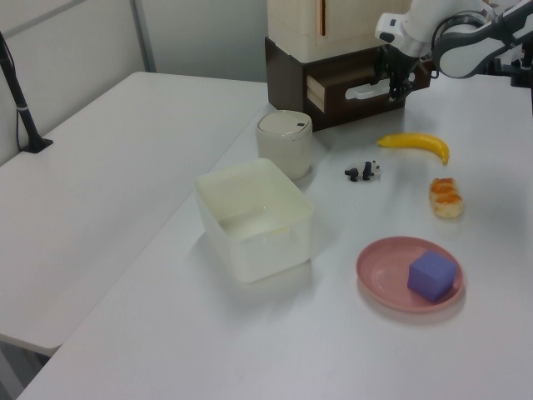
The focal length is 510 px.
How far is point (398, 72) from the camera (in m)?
1.205
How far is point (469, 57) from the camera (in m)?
0.975
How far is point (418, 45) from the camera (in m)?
1.097
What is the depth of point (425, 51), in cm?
112.0
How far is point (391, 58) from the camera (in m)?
1.174
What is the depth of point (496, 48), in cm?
95.0
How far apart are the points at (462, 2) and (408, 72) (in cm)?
21.6
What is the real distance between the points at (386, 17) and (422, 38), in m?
0.107
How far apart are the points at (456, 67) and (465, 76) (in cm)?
3.3
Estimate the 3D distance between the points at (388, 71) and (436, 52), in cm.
22.9
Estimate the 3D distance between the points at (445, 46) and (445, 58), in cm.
2.4
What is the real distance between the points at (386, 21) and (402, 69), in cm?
11.7
